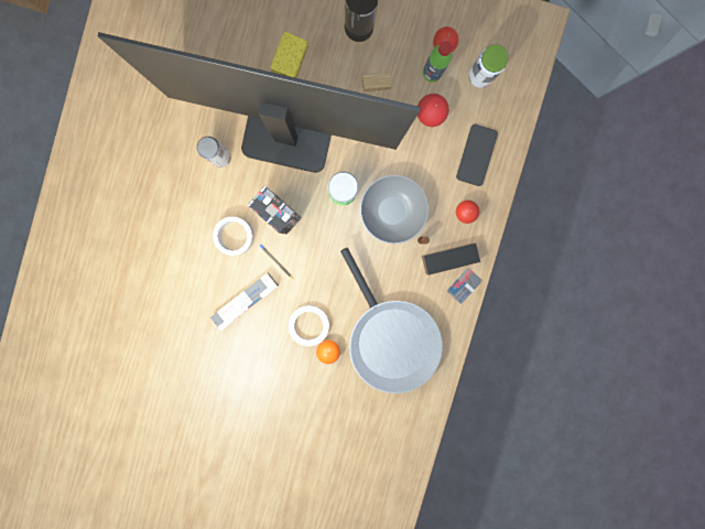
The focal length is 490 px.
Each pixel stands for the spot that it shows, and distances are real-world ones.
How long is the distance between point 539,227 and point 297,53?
1.288 metres

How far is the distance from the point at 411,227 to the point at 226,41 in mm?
675

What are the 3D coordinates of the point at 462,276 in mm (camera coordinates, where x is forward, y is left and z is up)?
(1299, -291, -31)

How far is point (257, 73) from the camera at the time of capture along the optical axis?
0.817 m

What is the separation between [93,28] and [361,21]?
690 millimetres

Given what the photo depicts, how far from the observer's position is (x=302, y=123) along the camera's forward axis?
1.111 meters

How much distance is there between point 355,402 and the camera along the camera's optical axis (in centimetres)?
130.5

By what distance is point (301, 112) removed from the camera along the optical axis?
101.4cm

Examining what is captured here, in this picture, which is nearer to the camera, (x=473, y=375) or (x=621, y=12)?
(x=621, y=12)

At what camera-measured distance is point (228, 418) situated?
1.297m

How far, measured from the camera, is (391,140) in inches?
42.56

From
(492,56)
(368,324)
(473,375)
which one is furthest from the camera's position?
(473,375)

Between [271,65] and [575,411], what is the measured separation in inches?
72.00

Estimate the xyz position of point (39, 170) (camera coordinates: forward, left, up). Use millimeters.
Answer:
(1979, 1268, 381)

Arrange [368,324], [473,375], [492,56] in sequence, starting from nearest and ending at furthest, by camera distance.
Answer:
[492,56] < [368,324] < [473,375]

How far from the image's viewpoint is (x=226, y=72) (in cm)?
84.7

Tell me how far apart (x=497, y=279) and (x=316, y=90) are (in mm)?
1433

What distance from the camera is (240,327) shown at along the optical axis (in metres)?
1.288

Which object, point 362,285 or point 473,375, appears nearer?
point 362,285

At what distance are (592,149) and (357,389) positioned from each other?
4.849 feet

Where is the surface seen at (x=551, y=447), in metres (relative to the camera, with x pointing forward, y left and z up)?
(2.091, -0.850, -0.784)

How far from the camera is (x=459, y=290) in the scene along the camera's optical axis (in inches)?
51.20

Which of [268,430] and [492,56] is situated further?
[268,430]
